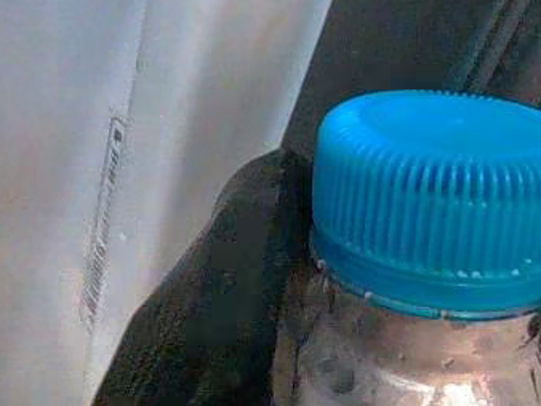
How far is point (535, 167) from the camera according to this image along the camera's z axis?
0.204ft

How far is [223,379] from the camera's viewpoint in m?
0.064

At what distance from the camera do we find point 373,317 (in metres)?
0.072

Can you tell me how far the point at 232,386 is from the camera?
0.064 metres

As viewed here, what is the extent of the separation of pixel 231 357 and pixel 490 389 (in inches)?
1.26

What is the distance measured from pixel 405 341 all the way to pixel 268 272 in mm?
18

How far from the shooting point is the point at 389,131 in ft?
0.235

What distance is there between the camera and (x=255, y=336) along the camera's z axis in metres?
0.064

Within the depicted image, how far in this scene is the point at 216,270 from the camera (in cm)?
7.0

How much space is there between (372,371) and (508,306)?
1.9 centimetres

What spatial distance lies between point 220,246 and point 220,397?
16mm

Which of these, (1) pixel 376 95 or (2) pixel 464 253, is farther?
(1) pixel 376 95

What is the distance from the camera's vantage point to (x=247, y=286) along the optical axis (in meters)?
0.067

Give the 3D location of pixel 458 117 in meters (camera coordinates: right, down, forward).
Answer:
(0.023, -0.011, 0.078)

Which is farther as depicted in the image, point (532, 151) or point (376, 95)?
point (376, 95)

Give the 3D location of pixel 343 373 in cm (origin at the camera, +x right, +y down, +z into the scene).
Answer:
(0.9, 2.0, 7.9)

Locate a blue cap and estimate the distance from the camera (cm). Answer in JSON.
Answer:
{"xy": [448, 183], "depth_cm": 6.2}
